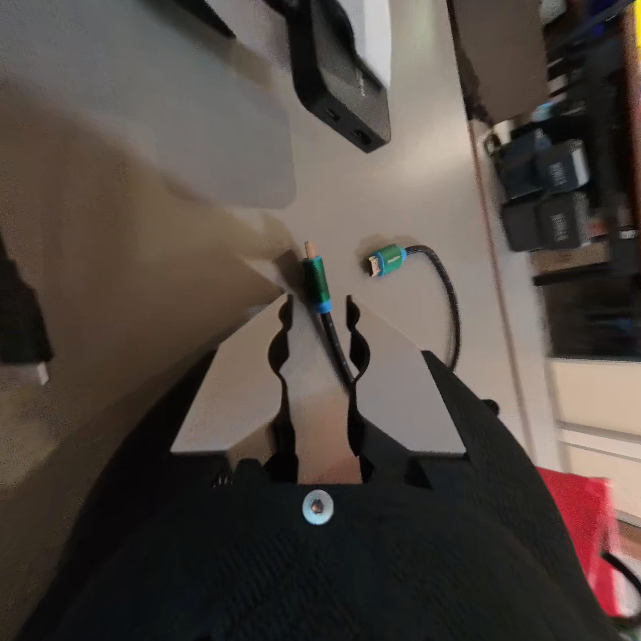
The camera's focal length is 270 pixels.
- From the viewpoint of this shot, is pixel (x=77, y=435) under 20 centimetres away? Write 1 for yes and 0 for no.
- 1
- Depth estimate for pixel (x=609, y=456), please. In centimeters, please.
- 328 centimetres
- what depth is pixel (x=53, y=512) at
In centimeters, please.
- 9 centimetres
- depth from camera for pixel (x=463, y=327)
In centimeters, please.
- 30 centimetres
- What distance is pixel (x=53, y=327) from the camera at in centimeters?
- 9 centimetres
- From the camera's viewpoint, is pixel (x=5, y=601) closer in than pixel (x=83, y=531)? Write 1 for yes and 0 for no.
- 0
- How far is pixel (x=53, y=327) to pixel (x=5, y=601) in centimeters?
- 9 centimetres
